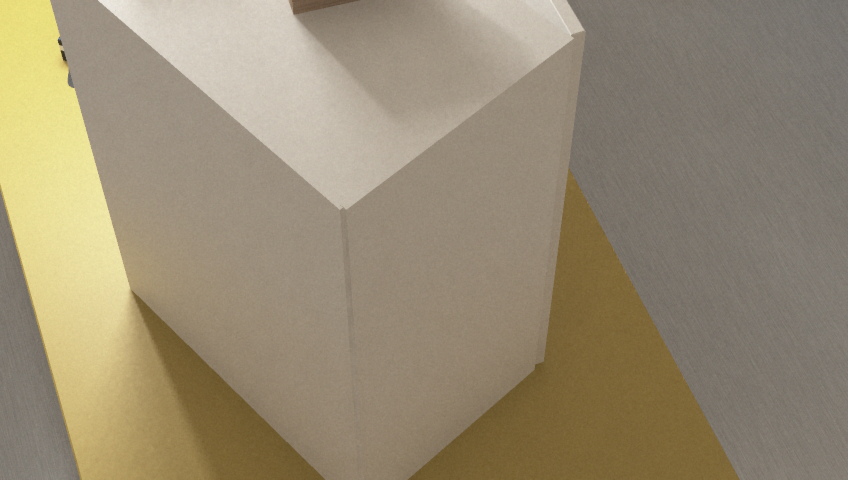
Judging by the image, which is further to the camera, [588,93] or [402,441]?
[588,93]

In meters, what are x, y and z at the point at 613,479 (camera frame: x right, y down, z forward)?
(0.207, 0.262, 1.686)

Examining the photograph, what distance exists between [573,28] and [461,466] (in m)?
0.577

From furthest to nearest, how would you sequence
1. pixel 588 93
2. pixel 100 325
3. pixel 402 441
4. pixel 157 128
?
pixel 588 93 → pixel 100 325 → pixel 402 441 → pixel 157 128

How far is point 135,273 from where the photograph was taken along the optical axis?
177.3 centimetres

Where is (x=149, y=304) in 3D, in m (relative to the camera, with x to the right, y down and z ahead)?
(-0.322, 0.076, 1.807)

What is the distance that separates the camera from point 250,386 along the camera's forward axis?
5.548ft

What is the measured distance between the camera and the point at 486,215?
140.7 cm

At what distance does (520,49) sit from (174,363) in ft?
2.183

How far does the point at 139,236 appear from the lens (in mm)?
1671

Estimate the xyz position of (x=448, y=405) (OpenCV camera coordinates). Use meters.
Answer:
(0.026, 0.176, 1.637)

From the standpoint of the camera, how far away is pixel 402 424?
5.166 ft

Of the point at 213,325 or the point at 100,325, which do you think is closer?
the point at 213,325

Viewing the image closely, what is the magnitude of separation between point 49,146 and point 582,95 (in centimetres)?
130.3

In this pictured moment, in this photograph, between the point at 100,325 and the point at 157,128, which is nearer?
the point at 157,128

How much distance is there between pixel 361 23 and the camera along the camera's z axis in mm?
1323

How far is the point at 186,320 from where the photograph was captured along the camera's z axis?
1.728m

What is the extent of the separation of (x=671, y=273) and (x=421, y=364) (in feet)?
4.298

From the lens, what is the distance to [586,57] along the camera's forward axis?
3.041m

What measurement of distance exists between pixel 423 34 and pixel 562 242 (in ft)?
1.986

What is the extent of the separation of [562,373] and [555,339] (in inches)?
1.81

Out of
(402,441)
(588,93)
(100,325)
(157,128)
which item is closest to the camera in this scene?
(157,128)

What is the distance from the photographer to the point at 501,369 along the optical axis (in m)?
1.687
